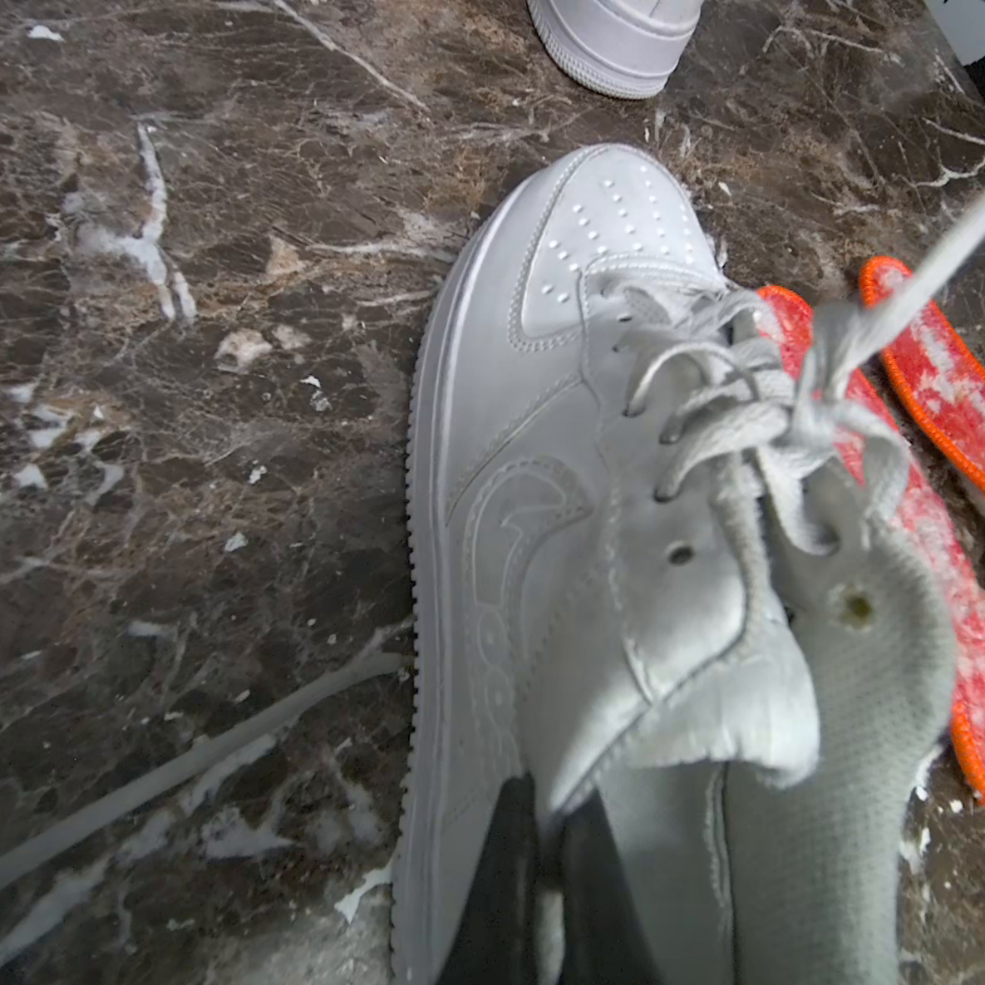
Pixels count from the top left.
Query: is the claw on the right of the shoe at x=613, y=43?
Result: nope
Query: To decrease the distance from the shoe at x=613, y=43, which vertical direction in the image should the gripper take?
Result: up
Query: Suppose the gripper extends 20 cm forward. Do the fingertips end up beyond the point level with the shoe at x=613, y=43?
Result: nope
